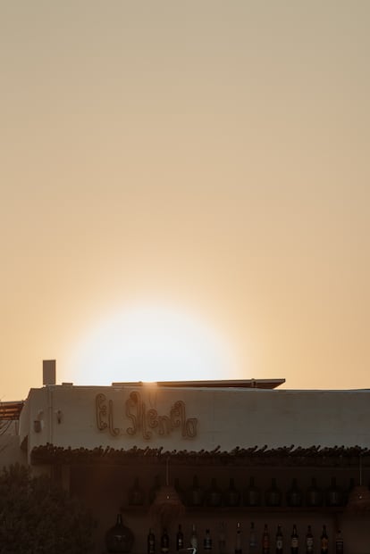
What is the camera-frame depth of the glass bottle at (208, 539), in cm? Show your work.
Opposite edges: (207, 528), (207, 553)
Physical size across the view ≈ 42.2 cm
Size in pixels = 553 - 528 = 25 px
Focal length ≈ 1240 px
Distance = focal length * physical size / size in pixels = 1240 * 42.2 / 25 = 2093.1 cm
